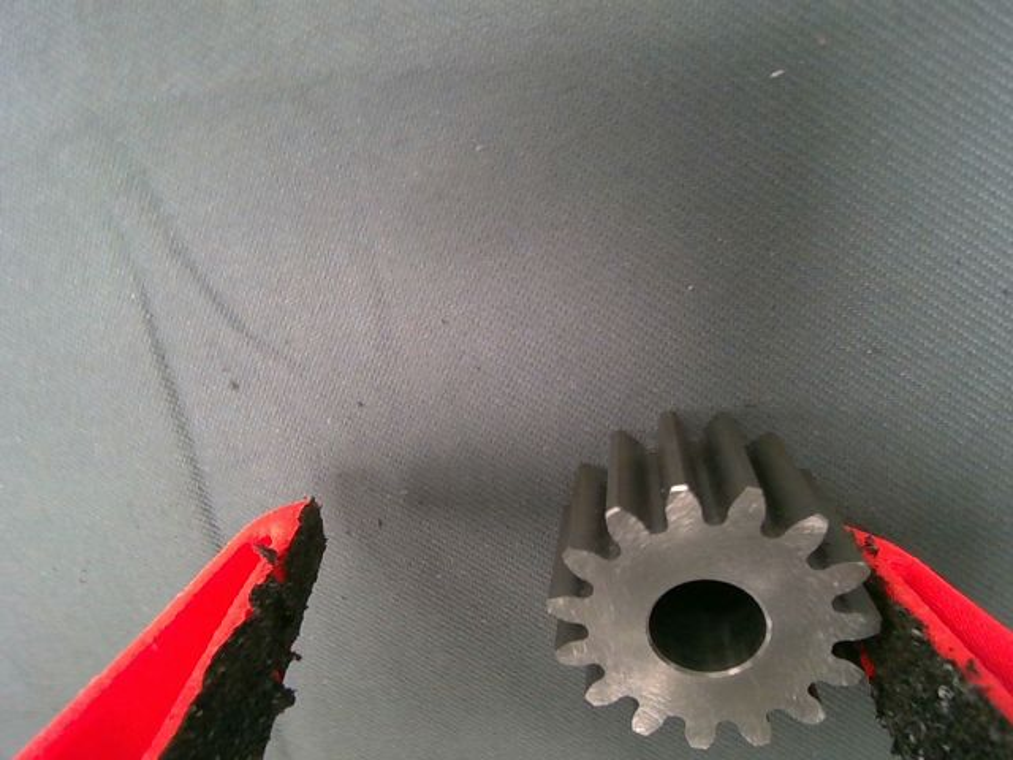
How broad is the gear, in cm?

Best guess: 4.1 cm.

